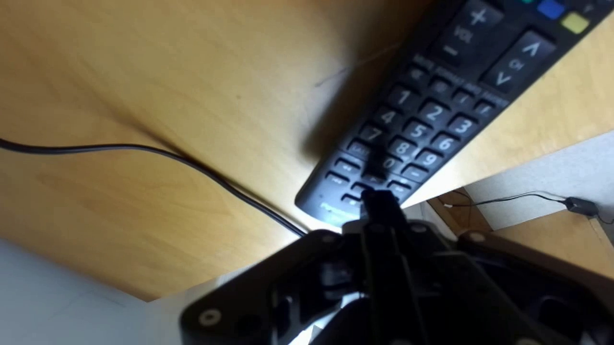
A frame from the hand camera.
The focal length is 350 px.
The distance of the remote near [422, 120] from pixel [289, 95] is about 0.061 metres.
The vector from pixel [547, 144] to pixel [508, 34] has a length of 0.087 metres.
The real-world distance between pixel [42, 179] and pixel [249, 278] is approximately 0.205 metres.
The z-distance from the camera to the remote near [422, 120] is 0.145 metres.
Weighing pixel [318, 58] against pixel [249, 278] for camera distance, the nearer is pixel [249, 278].
Along the camera's viewing axis, pixel [42, 179] is 0.229 metres out.
Relative to the camera, pixel [508, 34] sits at a depth of 0.117 metres.
Of pixel [289, 95] and pixel [227, 174], the more remote from the camera is pixel [227, 174].
